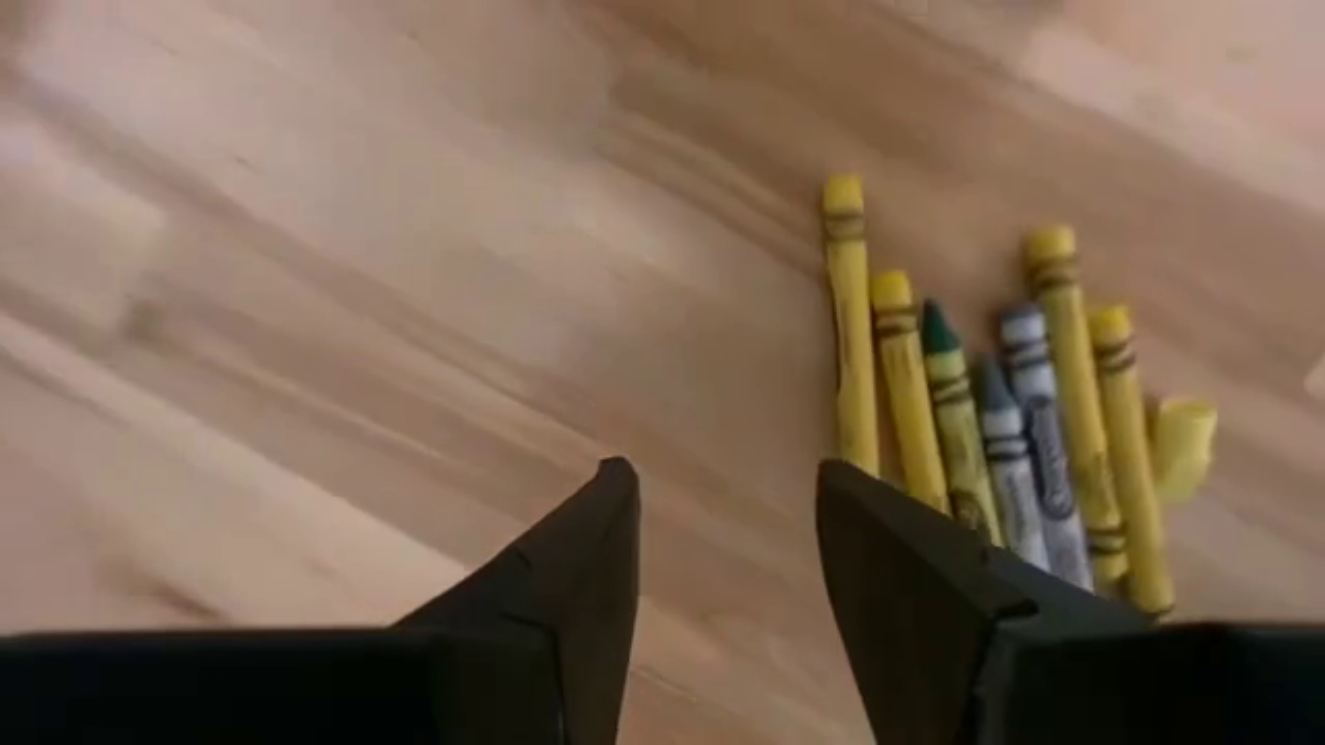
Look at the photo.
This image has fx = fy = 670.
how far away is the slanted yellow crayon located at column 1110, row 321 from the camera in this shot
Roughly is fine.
0.15 m.
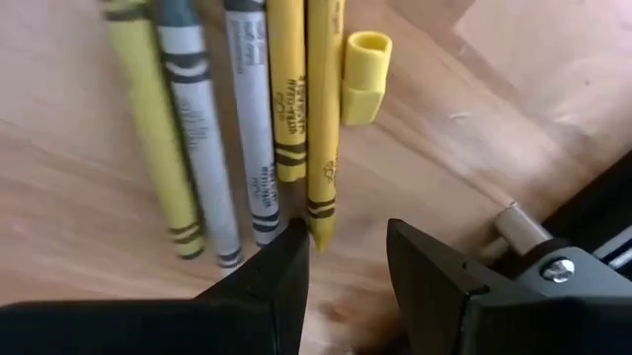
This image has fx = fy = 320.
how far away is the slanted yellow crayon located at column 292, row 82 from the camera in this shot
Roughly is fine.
0.08 m.
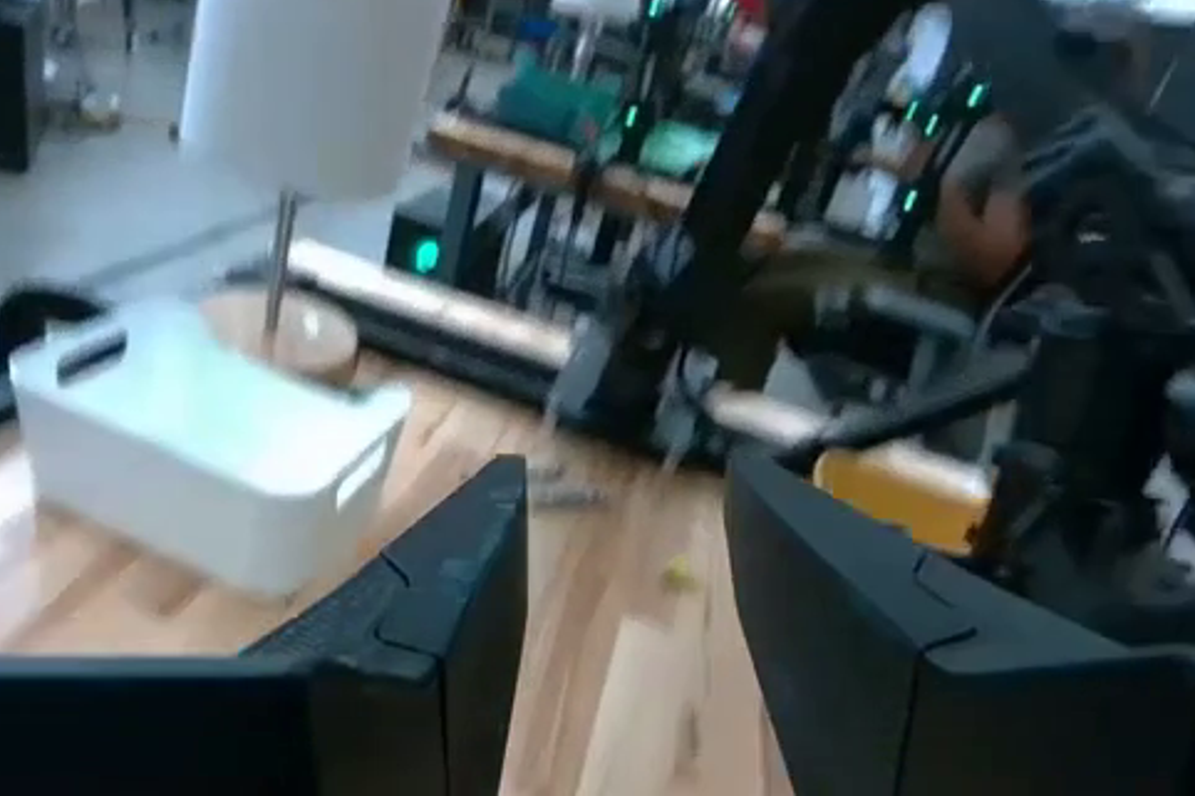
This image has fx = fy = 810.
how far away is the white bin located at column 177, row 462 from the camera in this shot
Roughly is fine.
0.41 m.
